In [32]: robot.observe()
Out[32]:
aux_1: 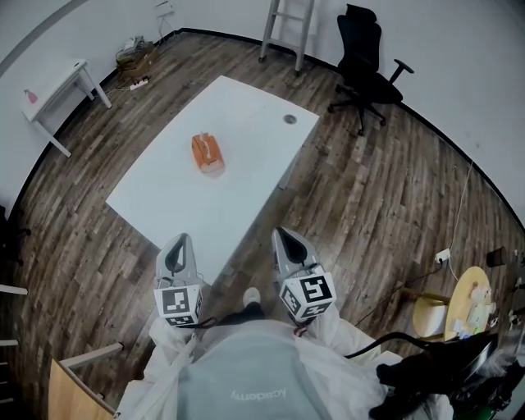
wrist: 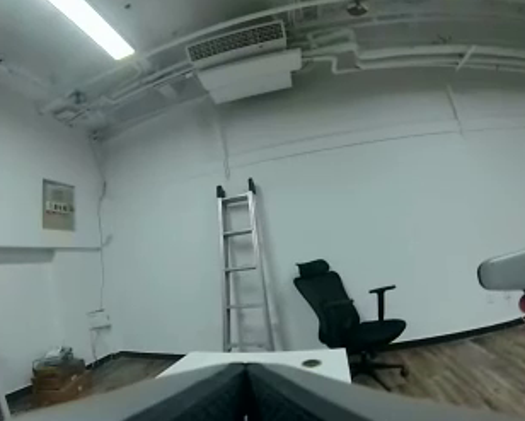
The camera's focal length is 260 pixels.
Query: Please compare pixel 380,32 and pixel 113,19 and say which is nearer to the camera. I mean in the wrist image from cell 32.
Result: pixel 113,19
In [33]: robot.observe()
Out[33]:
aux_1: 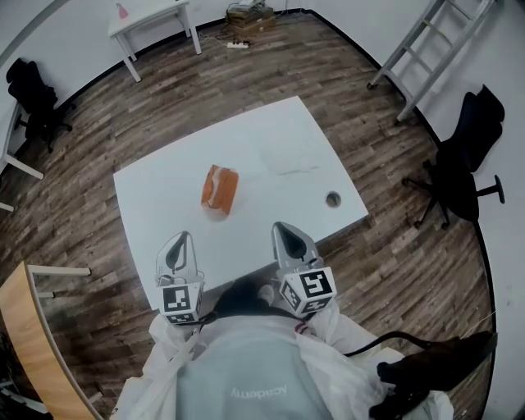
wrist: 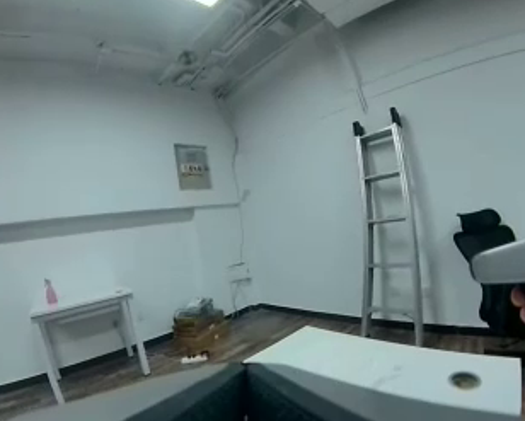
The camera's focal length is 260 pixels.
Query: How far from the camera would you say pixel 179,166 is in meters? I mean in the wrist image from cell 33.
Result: 2.49 m
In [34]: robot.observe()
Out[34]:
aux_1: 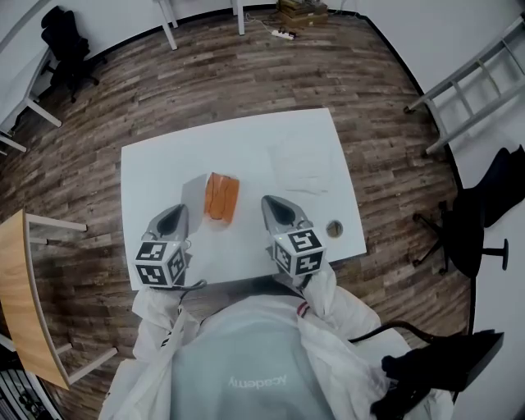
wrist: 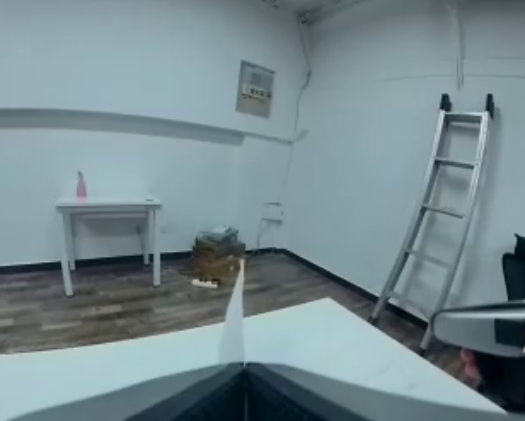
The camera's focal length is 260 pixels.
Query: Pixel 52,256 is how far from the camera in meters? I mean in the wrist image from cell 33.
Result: 1.61 m
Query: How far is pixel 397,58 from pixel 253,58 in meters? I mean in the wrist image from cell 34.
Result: 1.26 m
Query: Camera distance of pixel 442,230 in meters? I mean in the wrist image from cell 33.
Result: 1.66 m
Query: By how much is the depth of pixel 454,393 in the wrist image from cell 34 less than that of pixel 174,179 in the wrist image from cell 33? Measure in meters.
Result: 2.08 m
